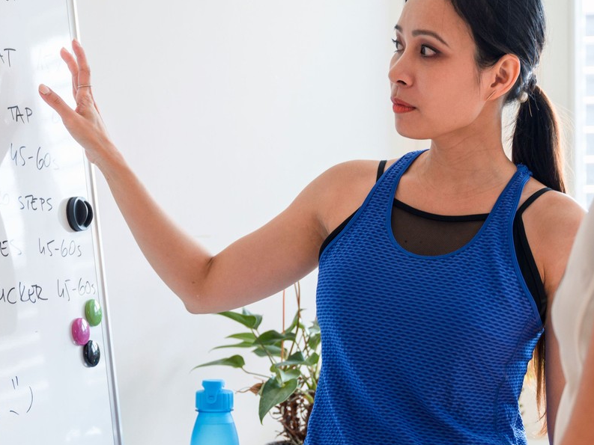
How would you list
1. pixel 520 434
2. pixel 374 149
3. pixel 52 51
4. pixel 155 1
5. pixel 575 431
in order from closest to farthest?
pixel 575 431 → pixel 520 434 → pixel 52 51 → pixel 155 1 → pixel 374 149

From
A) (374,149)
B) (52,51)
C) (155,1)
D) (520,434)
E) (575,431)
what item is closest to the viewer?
(575,431)

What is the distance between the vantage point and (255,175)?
2.33 metres

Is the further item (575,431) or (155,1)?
(155,1)

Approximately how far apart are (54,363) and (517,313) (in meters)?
0.64

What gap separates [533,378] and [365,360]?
0.29 m

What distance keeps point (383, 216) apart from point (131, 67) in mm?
679

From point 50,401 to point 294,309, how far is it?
91cm

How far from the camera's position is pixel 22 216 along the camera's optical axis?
5.19ft

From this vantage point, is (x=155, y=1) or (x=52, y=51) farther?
(x=155, y=1)

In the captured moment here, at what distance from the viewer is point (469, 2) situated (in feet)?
4.81

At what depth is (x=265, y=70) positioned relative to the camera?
2.38 metres

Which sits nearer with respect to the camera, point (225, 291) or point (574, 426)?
point (574, 426)

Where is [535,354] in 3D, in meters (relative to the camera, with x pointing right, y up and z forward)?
(0.29, -0.16, 1.46)

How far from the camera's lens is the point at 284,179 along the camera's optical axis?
8.03ft

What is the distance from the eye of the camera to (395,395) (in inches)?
53.3

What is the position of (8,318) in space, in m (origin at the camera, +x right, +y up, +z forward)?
(-0.36, -0.12, 1.54)

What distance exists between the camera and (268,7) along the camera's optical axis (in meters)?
2.40

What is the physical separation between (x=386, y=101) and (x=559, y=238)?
5.50 ft

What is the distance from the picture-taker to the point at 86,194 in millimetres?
1707

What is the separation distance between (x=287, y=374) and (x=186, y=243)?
528 millimetres

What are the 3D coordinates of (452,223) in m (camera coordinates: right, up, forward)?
(0.18, 0.00, 1.39)

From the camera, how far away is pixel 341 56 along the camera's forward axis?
2738 mm
